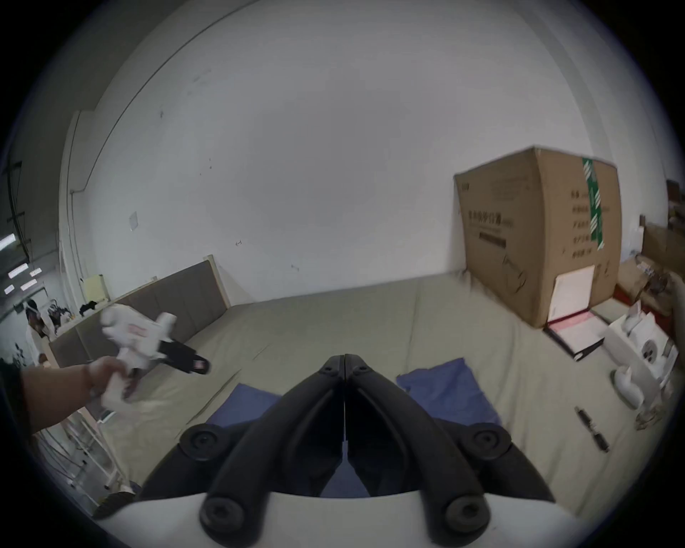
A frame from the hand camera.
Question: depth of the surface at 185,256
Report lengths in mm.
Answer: 1257mm

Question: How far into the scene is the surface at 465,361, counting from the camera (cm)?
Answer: 39.6cm

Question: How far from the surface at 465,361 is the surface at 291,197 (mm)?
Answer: 1033mm

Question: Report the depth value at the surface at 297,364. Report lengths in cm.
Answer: 55.3cm

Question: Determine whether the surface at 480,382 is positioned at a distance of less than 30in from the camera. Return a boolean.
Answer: True

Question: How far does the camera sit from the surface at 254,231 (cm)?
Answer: 109.8cm

